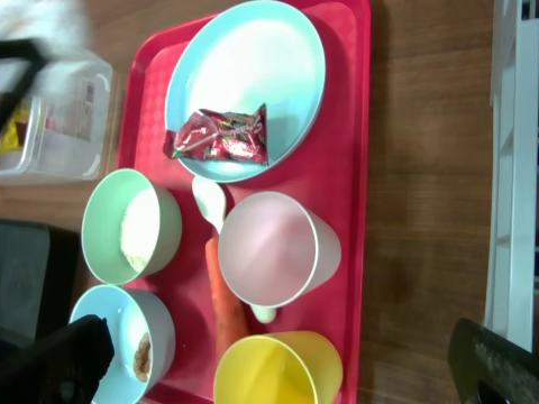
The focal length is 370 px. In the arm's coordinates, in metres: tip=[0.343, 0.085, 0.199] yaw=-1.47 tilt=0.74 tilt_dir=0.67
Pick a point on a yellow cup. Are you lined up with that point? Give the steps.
Yellow cup: at (277, 368)
Going straight down, the gripper lands at: (398, 290)
Gap right in the image ≈ -0.096 m
Gap up in the image ≈ -0.065 m
Image right, in the arm's axes = (cos(yaw), sin(yaw)) = (cos(-1.47), sin(-1.47)) = (0.101, -0.995)
Image up, in the arm's axes = (-sin(yaw), cos(yaw)) = (0.995, 0.101)
Move = gap right · image right + gap up · image up = -0.096 · (0.101, -0.995) + (-0.065) · (0.995, 0.101) = (-0.074, 0.089) m
Goal = tip + move = (0.343, 0.085) + (-0.074, 0.089) = (0.269, 0.174) m
Length of the move = √((-0.074)² + 0.089²) = 0.116 m
Lined up (within 0.02 m)? 0.116 ≥ 0.02, so no
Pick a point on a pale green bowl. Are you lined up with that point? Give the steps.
Pale green bowl: at (120, 185)
Going straight down, the gripper lands at: (398, 290)
Gap right in the image ≈ -0.294 m
Gap up in the image ≈ 0.107 m
Image right, in the arm's axes = (cos(yaw), sin(yaw)) = (cos(-1.47), sin(-1.47)) = (0.101, -0.995)
Image up, in the arm's axes = (-sin(yaw), cos(yaw)) = (0.995, 0.101)
Move = gap right · image right + gap up · image up = -0.294 · (0.101, -0.995) + 0.107 · (0.995, 0.101) = (0.077, 0.303) m
Goal = tip + move = (0.343, 0.085) + (0.077, 0.303) = (0.420, 0.388) m
Length of the move = √(0.077² + 0.303²) = 0.313 m
Lined up (within 0.02 m)? 0.313 ≥ 0.02, so no
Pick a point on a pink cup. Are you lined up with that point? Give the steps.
Pink cup: at (281, 250)
Going straight down, the gripper lands at: (398, 290)
Gap right in the image ≈ -0.091 m
Gap up in the image ≈ 0.031 m
Image right, in the arm's axes = (cos(yaw), sin(yaw)) = (cos(-1.47), sin(-1.47)) = (0.101, -0.995)
Image up, in the arm's axes = (-sin(yaw), cos(yaw)) = (0.995, 0.101)
Move = gap right · image right + gap up · image up = -0.091 · (0.101, -0.995) + 0.031 · (0.995, 0.101) = (0.022, 0.094) m
Goal = tip + move = (0.343, 0.085) + (0.022, 0.094) = (0.365, 0.179) m
Length of the move = √(0.022² + 0.094²) = 0.097 m
Lined up (within 0.02 m)? 0.097 ≥ 0.02, so no
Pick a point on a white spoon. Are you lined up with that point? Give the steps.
White spoon: at (208, 192)
Going straight down, the gripper lands at: (398, 290)
Gap right in the image ≈ -0.178 m
Gap up in the image ≈ 0.091 m
Image right, in the arm's axes = (cos(yaw), sin(yaw)) = (cos(-1.47), sin(-1.47)) = (0.101, -0.995)
Image up, in the arm's axes = (-sin(yaw), cos(yaw)) = (0.995, 0.101)
Move = gap right · image right + gap up · image up = -0.178 · (0.101, -0.995) + 0.091 · (0.995, 0.101) = (0.073, 0.186) m
Goal = tip + move = (0.343, 0.085) + (0.073, 0.186) = (0.416, 0.271) m
Length of the move = √(0.073² + 0.186²) = 0.200 m
Lined up (within 0.02 m)? 0.200 ≥ 0.02, so no
